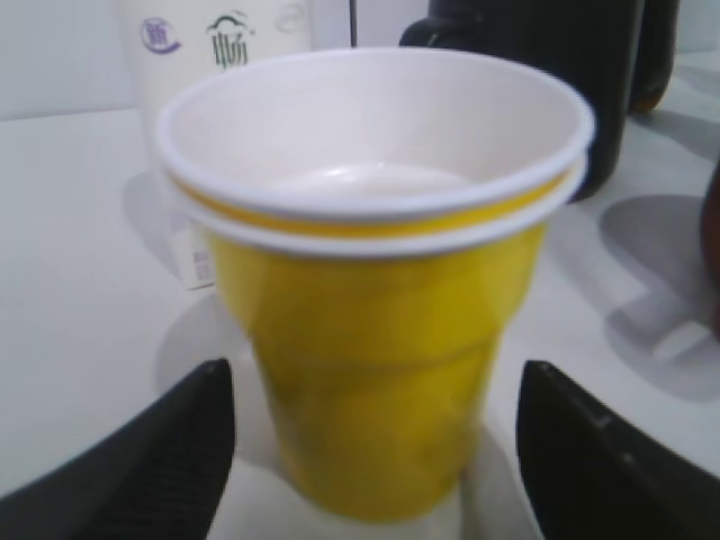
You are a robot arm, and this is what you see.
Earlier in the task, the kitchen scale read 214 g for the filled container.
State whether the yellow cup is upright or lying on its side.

upright

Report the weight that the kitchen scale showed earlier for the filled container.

214 g

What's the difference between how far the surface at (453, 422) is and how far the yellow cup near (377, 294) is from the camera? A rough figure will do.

34 millimetres

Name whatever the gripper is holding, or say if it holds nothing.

nothing

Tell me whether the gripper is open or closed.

The gripper is open.

